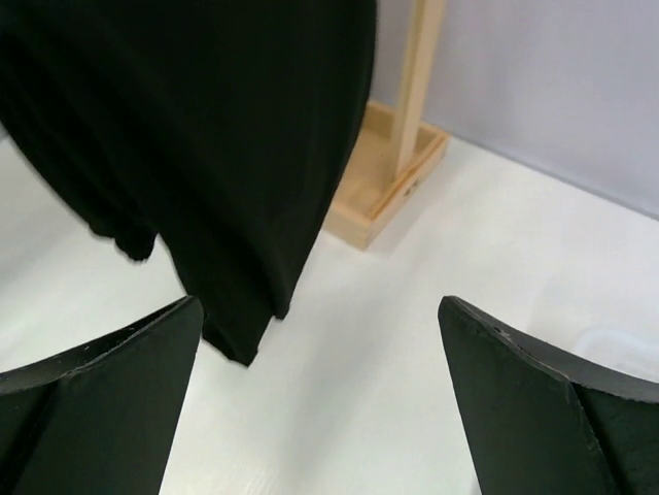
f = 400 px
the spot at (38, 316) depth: 18.7 in
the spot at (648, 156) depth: 22.4 in
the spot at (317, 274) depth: 20.4 in
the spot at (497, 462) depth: 4.0 in
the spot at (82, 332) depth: 18.2 in
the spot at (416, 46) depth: 15.9 in
